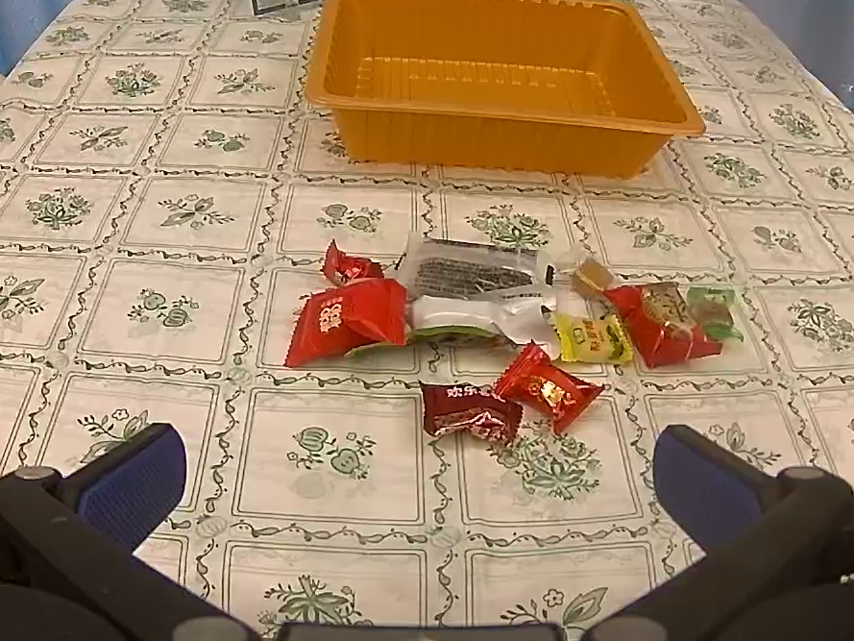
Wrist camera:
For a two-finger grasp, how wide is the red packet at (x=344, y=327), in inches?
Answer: It measures about 1.2in.
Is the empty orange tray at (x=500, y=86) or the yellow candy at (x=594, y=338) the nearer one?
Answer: Looks like the yellow candy.
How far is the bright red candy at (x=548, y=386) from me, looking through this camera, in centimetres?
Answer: I'd say 33.9cm.
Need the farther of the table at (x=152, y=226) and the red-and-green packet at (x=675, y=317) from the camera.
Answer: It's the table.
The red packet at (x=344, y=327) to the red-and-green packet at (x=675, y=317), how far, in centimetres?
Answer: About 17.3cm, straight-line.
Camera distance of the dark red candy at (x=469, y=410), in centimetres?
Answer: About 32.7cm from the camera.
